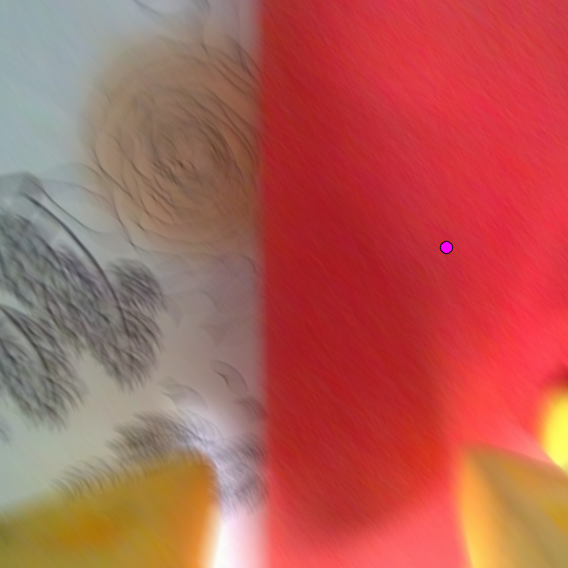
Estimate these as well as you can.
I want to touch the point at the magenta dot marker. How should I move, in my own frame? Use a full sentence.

The arm brings its fingertips to the point at the magenta dot marker by translating the gripper 2.4 cm right, 3.6 cm up and 3.1 cm forward.

